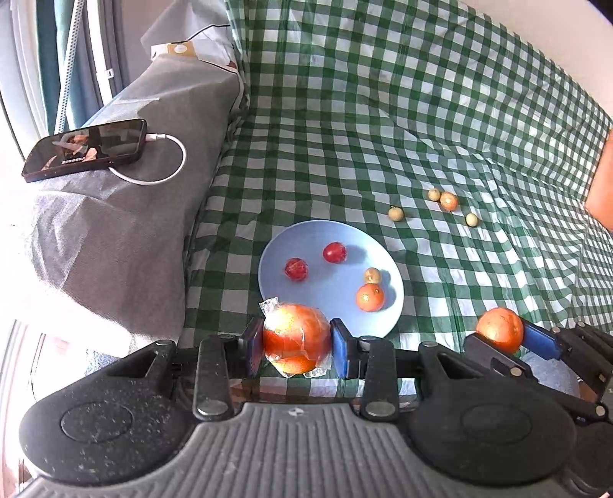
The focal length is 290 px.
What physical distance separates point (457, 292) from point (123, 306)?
1.495ft

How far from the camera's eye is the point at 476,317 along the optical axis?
385 millimetres

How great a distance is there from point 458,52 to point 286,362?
81.6cm

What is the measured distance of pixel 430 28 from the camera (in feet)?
1.575

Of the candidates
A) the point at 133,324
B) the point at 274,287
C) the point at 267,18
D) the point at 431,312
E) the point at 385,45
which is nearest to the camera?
the point at 133,324

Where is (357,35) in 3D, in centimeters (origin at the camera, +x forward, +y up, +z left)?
(51.4, 51.7, -13.9)

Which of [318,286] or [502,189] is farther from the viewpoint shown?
[502,189]

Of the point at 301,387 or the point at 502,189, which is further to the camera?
the point at 502,189

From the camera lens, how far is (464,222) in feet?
1.696

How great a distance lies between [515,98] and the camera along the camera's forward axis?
563mm

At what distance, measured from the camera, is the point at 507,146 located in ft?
2.165

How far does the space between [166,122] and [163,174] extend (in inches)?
3.53

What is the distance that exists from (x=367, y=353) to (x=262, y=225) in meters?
0.341

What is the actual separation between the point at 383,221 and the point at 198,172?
313mm

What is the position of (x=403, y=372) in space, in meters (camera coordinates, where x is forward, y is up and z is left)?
(0.090, -0.041, -0.037)

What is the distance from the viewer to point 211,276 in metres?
0.359

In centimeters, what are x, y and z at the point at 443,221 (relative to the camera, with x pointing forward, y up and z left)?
(50.4, 6.6, -28.3)

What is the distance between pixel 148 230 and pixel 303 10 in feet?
1.972

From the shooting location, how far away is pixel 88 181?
22.4 cm

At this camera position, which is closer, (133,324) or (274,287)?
(133,324)

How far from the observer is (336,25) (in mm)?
496

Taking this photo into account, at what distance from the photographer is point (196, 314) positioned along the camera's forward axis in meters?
0.324

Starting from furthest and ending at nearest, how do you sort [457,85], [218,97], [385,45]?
1. [457,85]
2. [385,45]
3. [218,97]
